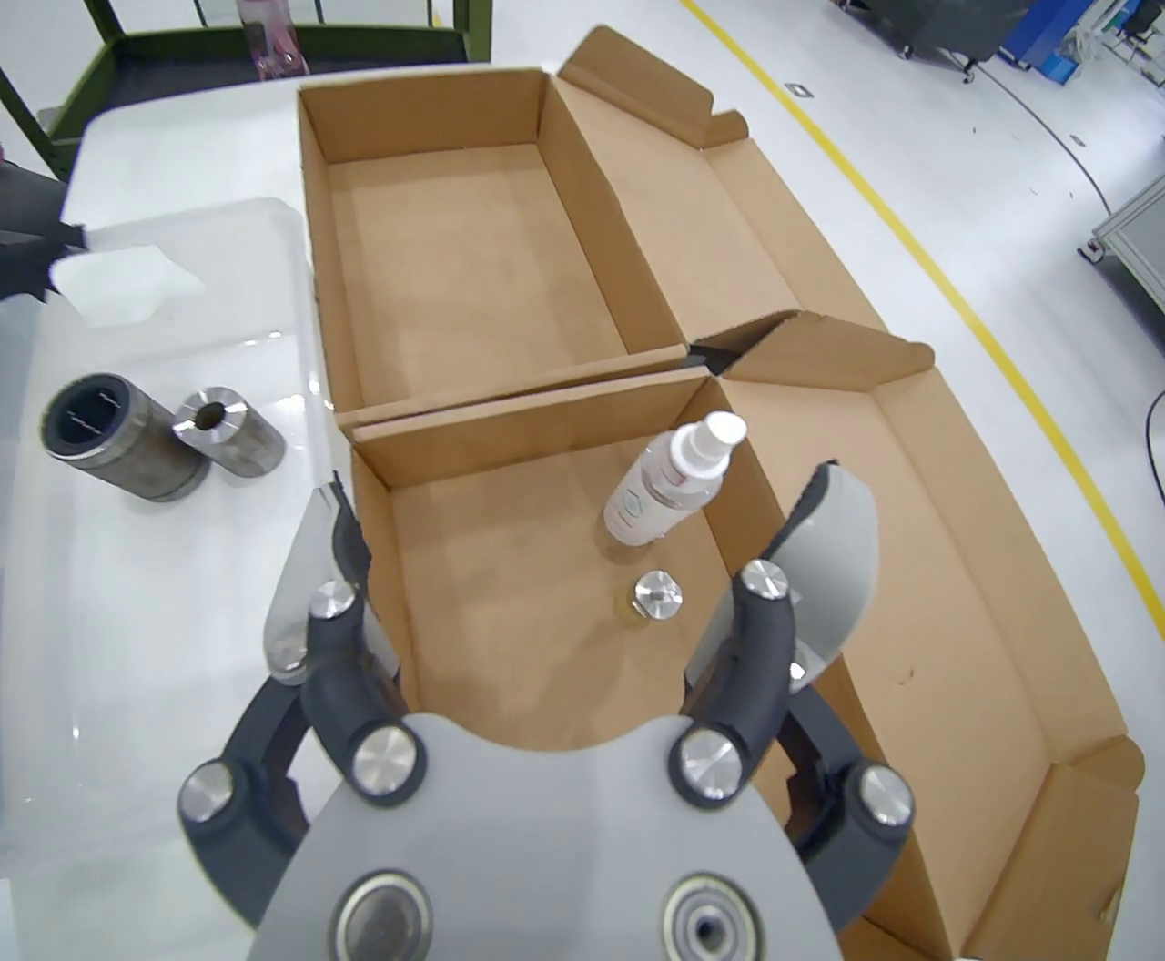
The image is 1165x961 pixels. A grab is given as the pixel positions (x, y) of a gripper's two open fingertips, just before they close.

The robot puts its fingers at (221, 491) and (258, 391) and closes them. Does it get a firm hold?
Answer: Yes

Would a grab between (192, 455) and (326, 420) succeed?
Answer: No

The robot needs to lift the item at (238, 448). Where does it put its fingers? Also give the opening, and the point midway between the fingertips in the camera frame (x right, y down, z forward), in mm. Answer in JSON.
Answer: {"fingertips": [[218, 497], [258, 386]], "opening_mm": 77, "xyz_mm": [-204, -14, 266]}

